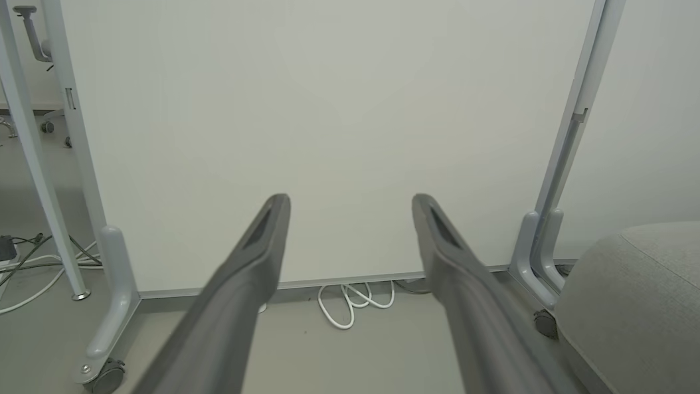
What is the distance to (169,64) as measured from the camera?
1.783 ft

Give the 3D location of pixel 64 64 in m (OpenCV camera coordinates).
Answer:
(-0.467, -0.216, 0.518)

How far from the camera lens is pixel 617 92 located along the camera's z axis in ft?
2.305

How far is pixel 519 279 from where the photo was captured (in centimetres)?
84.9

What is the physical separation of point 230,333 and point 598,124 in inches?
36.56

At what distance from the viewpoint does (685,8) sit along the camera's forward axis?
633 millimetres

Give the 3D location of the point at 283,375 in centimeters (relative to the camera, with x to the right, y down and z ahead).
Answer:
(-12.9, 34.9, 65.2)

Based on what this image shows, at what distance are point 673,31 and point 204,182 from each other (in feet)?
3.498

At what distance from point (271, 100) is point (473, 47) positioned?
0.400m

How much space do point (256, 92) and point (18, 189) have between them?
4.450ft

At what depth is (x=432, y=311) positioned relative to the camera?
32.26 inches

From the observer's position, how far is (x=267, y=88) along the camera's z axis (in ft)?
1.913

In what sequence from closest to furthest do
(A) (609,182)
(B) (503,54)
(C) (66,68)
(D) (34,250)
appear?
(C) (66,68) → (B) (503,54) → (A) (609,182) → (D) (34,250)

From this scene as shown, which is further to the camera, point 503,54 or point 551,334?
point 551,334

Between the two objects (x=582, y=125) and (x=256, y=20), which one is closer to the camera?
(x=256, y=20)

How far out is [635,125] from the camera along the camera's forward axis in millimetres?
749

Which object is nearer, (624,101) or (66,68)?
(66,68)

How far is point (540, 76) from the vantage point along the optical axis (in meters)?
0.655

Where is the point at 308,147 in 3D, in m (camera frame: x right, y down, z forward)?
(-0.082, -0.099, 0.643)

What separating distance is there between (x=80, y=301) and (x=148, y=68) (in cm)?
61.8

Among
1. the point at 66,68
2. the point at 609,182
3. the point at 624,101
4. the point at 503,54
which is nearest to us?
the point at 66,68

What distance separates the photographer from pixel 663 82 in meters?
0.707

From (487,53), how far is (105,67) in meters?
0.686
